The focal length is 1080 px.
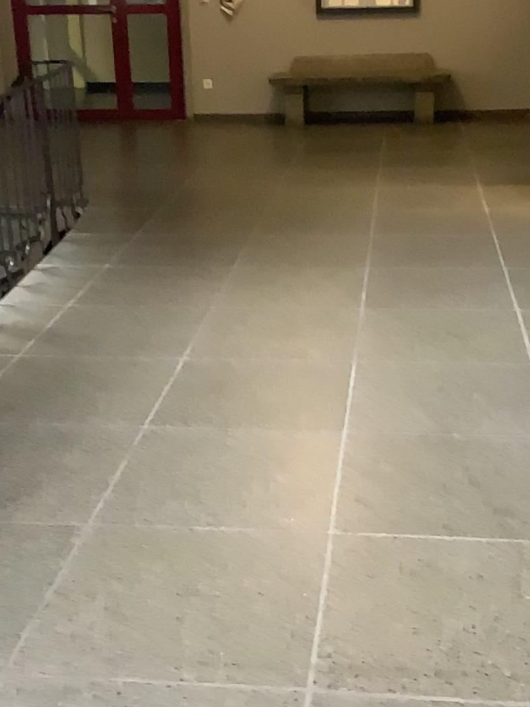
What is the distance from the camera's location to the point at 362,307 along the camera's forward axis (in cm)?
478

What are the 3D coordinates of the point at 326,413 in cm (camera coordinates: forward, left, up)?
(375, -21, -21)

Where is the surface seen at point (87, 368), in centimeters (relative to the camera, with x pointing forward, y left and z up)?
(419, 69, -5)

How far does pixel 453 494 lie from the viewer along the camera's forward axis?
3172mm

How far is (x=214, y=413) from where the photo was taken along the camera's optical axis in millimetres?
3769

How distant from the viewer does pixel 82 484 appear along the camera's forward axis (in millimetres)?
3307

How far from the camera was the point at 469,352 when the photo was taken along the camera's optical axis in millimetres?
4249

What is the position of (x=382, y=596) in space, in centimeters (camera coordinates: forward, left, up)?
(269, -29, -60)

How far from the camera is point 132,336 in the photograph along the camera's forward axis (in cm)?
449

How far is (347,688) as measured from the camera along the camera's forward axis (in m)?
2.35

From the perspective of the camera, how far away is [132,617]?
2.64 m

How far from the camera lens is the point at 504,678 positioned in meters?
2.37
